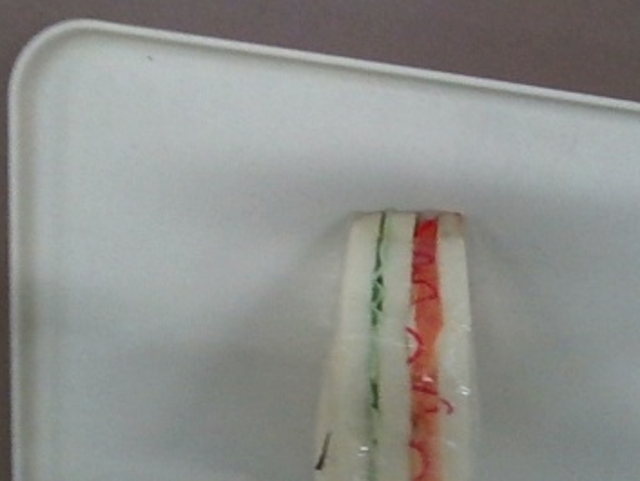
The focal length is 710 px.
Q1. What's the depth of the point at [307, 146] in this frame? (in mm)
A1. 300 millimetres

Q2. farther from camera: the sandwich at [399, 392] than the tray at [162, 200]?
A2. Nope

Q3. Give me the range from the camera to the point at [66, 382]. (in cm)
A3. 33.4 centimetres

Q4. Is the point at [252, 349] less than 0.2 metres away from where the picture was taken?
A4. Nope

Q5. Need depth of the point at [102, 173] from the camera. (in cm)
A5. 30.7 centimetres

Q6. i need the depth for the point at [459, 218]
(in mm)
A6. 299 millimetres

